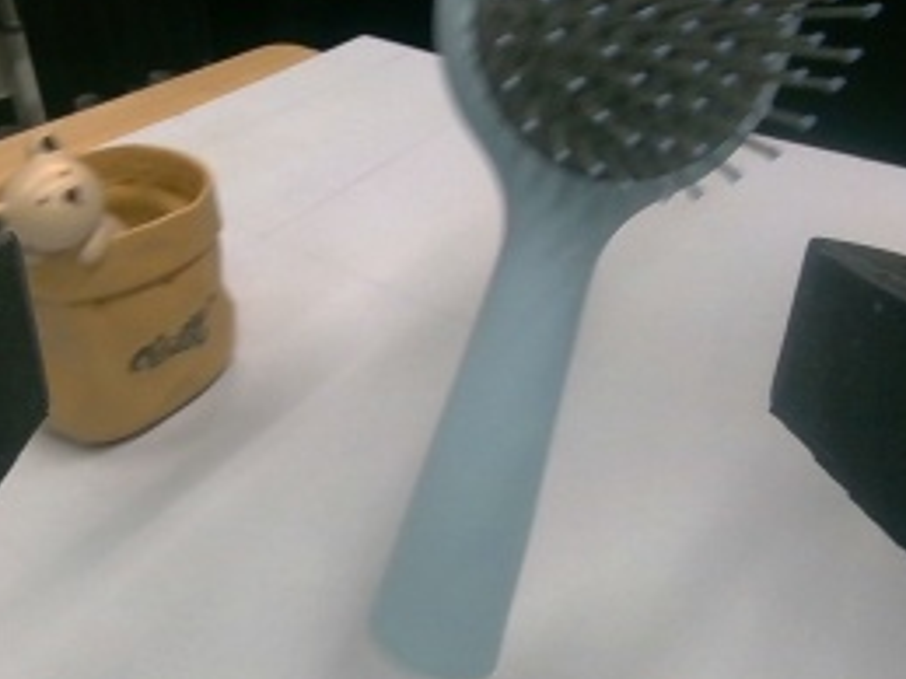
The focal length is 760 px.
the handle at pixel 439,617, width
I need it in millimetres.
23 millimetres
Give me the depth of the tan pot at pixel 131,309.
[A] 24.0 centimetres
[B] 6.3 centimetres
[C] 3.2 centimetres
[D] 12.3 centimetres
A
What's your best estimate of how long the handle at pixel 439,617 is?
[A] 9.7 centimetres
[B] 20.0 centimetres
A
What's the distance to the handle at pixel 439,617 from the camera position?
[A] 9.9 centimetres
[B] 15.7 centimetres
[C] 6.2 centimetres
B
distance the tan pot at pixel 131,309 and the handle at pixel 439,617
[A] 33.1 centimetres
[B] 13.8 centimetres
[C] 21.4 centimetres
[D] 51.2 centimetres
B
